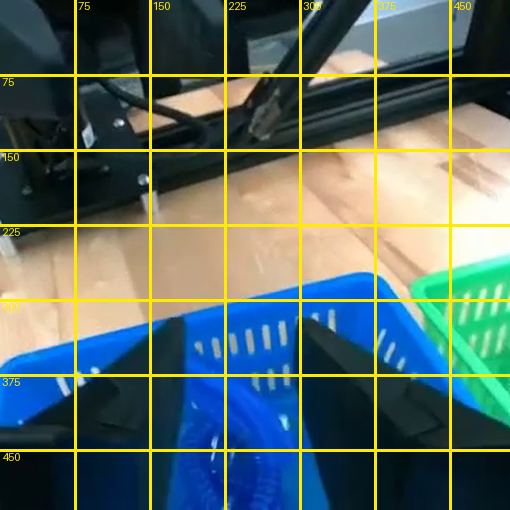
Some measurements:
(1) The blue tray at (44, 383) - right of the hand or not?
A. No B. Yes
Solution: A
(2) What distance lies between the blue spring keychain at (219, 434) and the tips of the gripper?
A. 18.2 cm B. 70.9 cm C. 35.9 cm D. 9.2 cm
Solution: D
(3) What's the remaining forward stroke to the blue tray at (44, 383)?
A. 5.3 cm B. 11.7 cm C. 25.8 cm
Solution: A
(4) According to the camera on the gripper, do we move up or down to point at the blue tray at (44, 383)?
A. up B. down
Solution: B
